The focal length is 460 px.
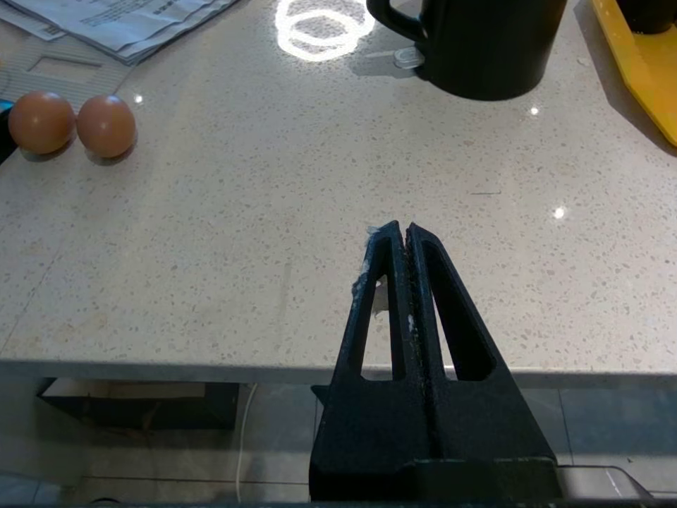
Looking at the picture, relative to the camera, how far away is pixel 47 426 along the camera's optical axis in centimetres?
99.3

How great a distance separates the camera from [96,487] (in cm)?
107.8

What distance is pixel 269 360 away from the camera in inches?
12.20

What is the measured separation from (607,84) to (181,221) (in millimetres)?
445

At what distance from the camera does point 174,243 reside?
0.365 meters

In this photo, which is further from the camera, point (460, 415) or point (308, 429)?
point (308, 429)

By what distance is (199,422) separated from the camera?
41.92 inches

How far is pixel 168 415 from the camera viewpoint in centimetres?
102.2

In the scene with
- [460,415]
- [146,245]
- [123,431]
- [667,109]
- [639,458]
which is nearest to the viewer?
[460,415]

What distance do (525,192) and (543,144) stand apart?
67mm

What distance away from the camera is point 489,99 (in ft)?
1.455

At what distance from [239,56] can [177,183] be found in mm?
185

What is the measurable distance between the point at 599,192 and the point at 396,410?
375mm

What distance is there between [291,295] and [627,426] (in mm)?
1081

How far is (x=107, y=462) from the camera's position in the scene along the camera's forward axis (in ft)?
3.628

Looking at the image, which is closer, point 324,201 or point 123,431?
point 324,201

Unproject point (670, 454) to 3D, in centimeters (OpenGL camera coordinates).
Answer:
(77.4, -46.9, -100.0)

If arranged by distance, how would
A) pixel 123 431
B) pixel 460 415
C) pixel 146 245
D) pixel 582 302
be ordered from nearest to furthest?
pixel 460 415, pixel 582 302, pixel 146 245, pixel 123 431

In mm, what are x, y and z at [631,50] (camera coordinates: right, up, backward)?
(295, 206, -439)

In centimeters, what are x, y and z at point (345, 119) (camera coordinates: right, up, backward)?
(0.6, 13.1, -43.7)

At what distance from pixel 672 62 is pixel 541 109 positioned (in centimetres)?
17.8

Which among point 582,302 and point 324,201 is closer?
point 582,302

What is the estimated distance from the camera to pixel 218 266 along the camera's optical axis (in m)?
0.351
